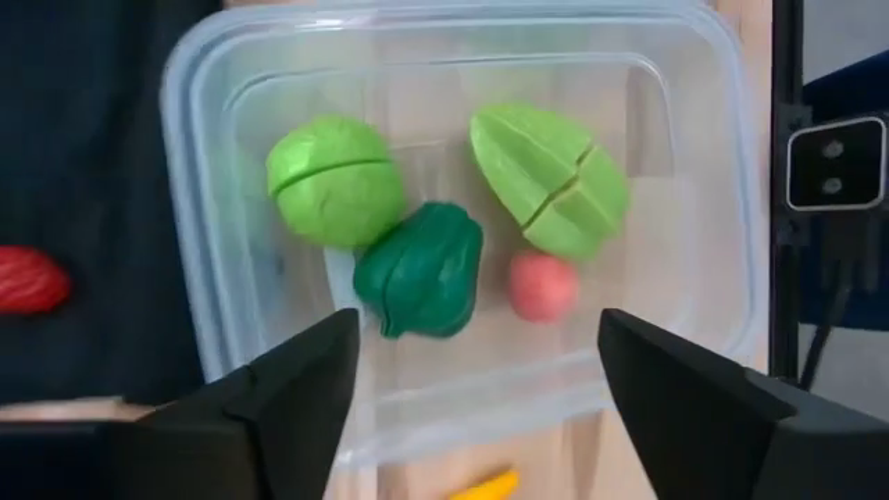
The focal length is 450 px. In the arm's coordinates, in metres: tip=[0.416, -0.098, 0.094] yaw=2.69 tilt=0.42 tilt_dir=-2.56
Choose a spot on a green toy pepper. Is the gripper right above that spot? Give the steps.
Green toy pepper: at (418, 268)
Going straight down, the gripper lands at: (438, 305)
Error right in the image ≈ -0.008 m
Error up in the image ≈ 0.014 m
Image right, in the arm's axes = (cos(yaw), sin(yaw)) = (cos(2.69), sin(2.69)) = (-0.900, 0.436)
Image up, in the arm's axes = (-sin(yaw), cos(yaw)) = (-0.436, -0.900)
Move = error right × image right + error up × image up = -0.008 × (-0.900, 0.436) + 0.014 × (-0.436, -0.900) = (0.001, -0.016) m
New position = tip + move = (0.416, -0.098) + (0.001, -0.016) = (0.417, -0.114) m
Distance to move = √(0.001² + (-0.016)²) = 0.016 m
Lined up (within 0.02 m)? 0.016 < 0.02, so yes
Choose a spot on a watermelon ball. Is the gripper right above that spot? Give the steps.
Watermelon ball: at (545, 285)
Going straight down, the gripper lands at: (438, 305)
Error right in the image ≈ 0.051 m
Error up in the image ≈ 0.006 m
Image right, in the arm's axes = (cos(yaw), sin(yaw)) = (cos(2.69), sin(2.69)) = (-0.900, 0.436)
Image up, in the arm's axes = (-sin(yaw), cos(yaw)) = (-0.436, -0.900)
Move = error right × image right + error up × image up = 0.051 × (-0.900, 0.436) + 0.006 × (-0.436, -0.900) = (-0.049, 0.017) m
New position = tip + move = (0.416, -0.098) + (-0.049, 0.017) = (0.367, -0.081) m
Distance to move = √((-0.049)² + 0.017²) = 0.052 m
Lined up (within 0.02 m)? 0.052 ≥ 0.02, so no
